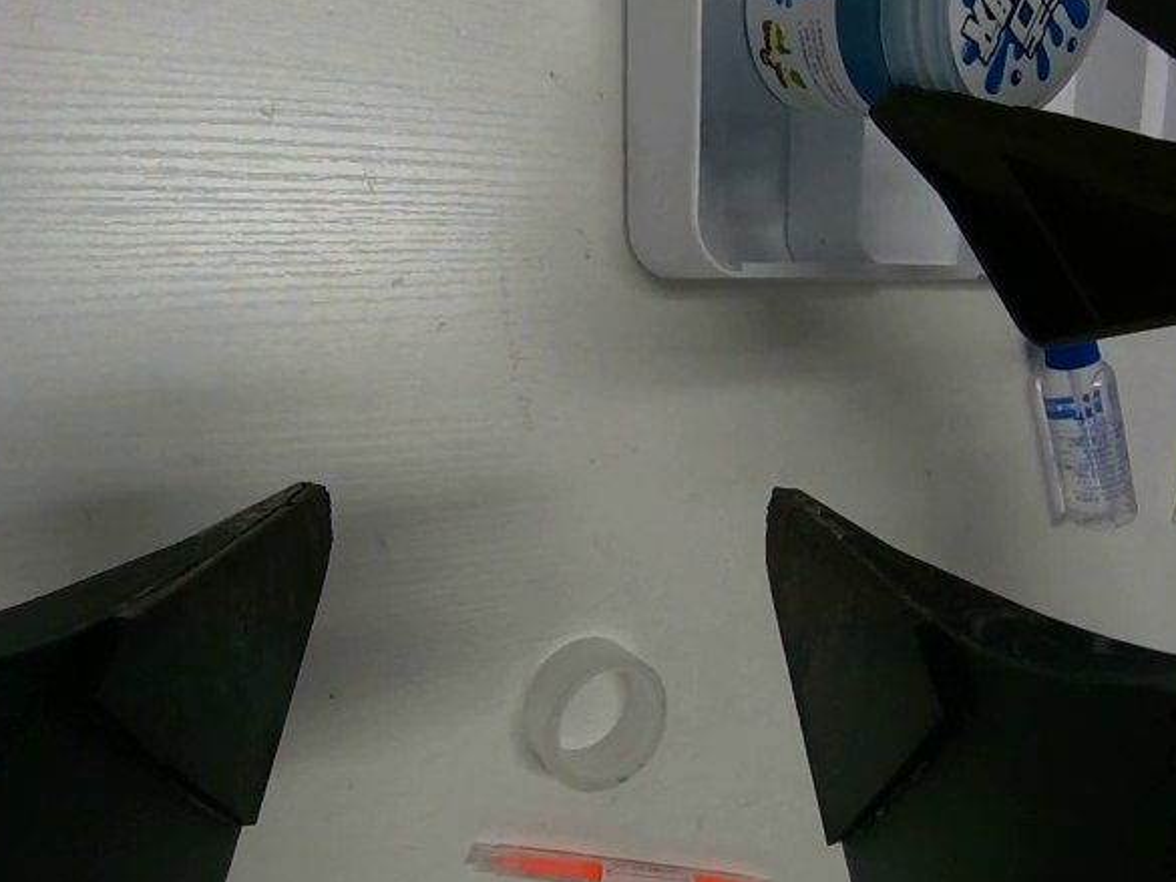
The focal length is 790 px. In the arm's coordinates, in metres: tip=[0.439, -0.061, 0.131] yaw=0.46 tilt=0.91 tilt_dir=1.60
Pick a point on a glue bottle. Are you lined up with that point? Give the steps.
Glue bottle: at (1084, 438)
Going straight down, the gripper lands at: (385, 441)
Offset right in the image ≈ 0.339 m
Offset up in the image ≈ -0.015 m
Image right, in the arm's axes = (cos(yaw), sin(yaw)) = (cos(0.46), sin(0.46)) = (0.896, 0.444)
Image up, in the arm's axes = (-sin(yaw), cos(yaw)) = (-0.444, 0.896)
Move = offset right · image right + offset up · image up = 0.339 · (0.896, 0.444) + (-0.015) · (-0.444, 0.896) = (0.310, 0.137) m
Target = tip + move = (0.439, -0.061) + (0.310, 0.137) = (0.749, 0.076) m
Length of the move = √(0.310² + 0.137²) = 0.339 m
Lined up (within 0.02 m)? 0.339 ≥ 0.02, so no
